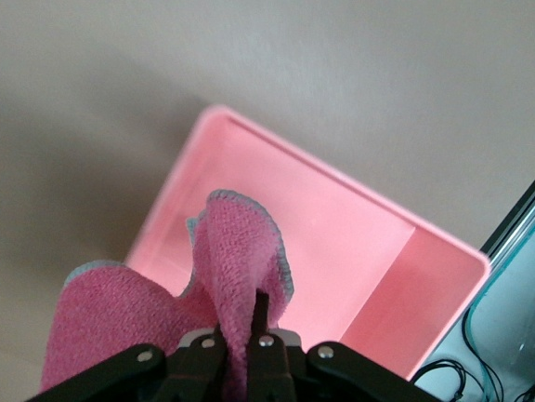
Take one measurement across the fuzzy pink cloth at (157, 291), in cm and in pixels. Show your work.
Physical size ≈ 10.3 cm
Edges: (64, 287), (290, 297)
Size in pixels = √((290 − 64)² + (297 − 287)²) = 226 px
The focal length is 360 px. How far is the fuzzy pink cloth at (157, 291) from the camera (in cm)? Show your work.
Depth = focal length × physical size / size in pixels = 360 × 10.3 / 226 = 16.4 cm
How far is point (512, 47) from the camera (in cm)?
33.4
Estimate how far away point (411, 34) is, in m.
0.33
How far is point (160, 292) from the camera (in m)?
0.16
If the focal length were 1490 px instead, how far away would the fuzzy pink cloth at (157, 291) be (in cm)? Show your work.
Depth = focal length × physical size / size in pixels = 1490 × 10.3 / 226 = 67.9 cm
